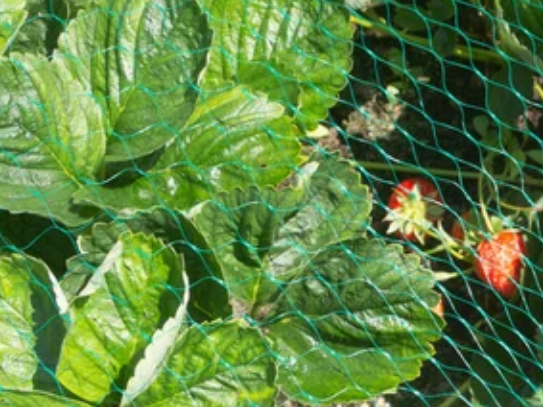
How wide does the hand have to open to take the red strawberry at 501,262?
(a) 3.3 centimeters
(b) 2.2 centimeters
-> b
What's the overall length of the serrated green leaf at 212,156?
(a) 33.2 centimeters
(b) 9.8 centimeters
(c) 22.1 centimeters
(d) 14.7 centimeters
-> b
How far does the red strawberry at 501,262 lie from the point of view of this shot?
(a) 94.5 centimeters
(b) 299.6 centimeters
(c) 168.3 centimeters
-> a
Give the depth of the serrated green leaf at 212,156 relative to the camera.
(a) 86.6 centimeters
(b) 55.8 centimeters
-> a
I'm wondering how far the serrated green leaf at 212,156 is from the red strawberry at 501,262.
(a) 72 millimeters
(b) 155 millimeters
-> b
